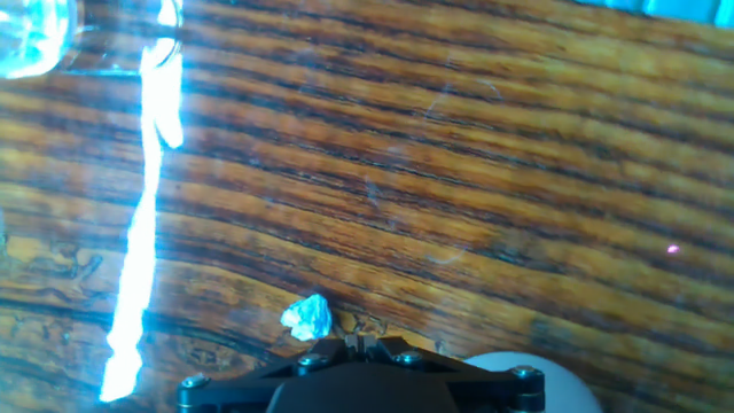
Give me the direct distance from the point at <669, 287> to the point at <31, 356>. Use centimeters. Just the number. 47.1
When you look at this photo, can you tell me which of the two, the point at <31, 356> or the point at <140, 152>, is positioned farther away from the camera that took it? point at <31, 356>
Compute the depth of the point at <49, 384> in camera coordinates. Use centimeters. Just the number. 42.0
From the camera, how far is the point at <669, 287> in centimeters? Just the number. 32.2
Distance of the point at <473, 316> from the lens in centimeters? Just the number. 34.8
